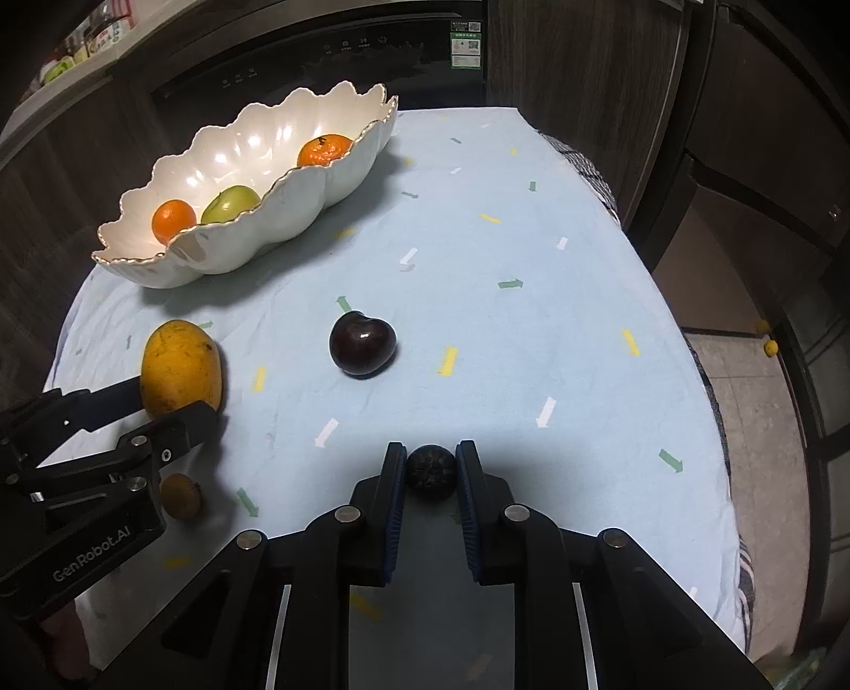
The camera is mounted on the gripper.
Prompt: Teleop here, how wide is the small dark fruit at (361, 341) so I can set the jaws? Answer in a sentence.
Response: The true width of the small dark fruit at (361, 341) is 29 mm.

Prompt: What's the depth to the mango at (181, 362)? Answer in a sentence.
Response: In this image, the depth of the mango at (181, 362) is roughly 129 mm.

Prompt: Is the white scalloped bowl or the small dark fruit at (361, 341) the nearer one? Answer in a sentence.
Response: In this photo, of the white scalloped bowl and the small dark fruit at (361, 341), the one closer to the camera is the small dark fruit.

